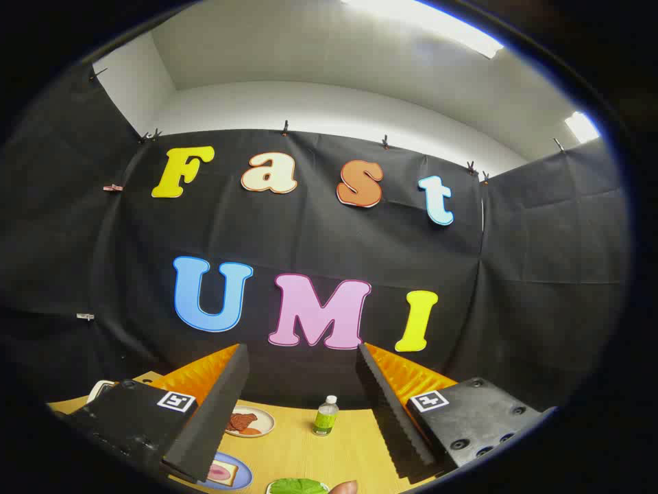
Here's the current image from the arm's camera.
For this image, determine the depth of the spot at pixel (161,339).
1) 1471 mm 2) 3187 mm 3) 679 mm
3)
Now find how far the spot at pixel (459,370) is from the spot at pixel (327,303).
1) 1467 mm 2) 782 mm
2)
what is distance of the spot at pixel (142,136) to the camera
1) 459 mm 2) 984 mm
2)
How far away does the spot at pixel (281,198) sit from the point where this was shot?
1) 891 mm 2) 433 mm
1)
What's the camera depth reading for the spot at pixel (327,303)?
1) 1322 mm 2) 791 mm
2)
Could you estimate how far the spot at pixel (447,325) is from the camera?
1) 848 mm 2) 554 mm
1)
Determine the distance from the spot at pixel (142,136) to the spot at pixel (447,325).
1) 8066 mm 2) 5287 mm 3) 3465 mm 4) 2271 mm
4)
